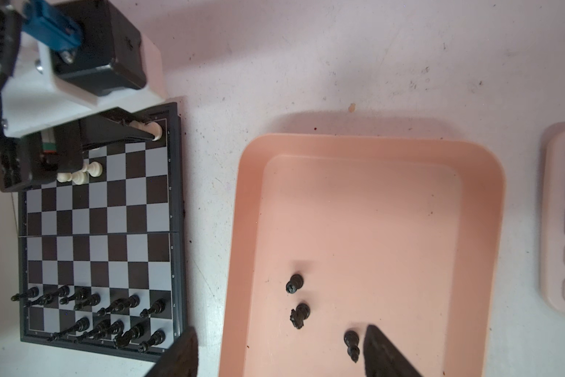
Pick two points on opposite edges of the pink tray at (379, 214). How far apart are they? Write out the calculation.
Real size ≈ 18.8 cm
Edges: (229, 269), (490, 295)
Apparent size = √((490 − 229)² + (295 − 269)²) = 262 px
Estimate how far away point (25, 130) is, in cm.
13.9
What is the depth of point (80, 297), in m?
0.278
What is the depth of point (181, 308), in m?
0.244
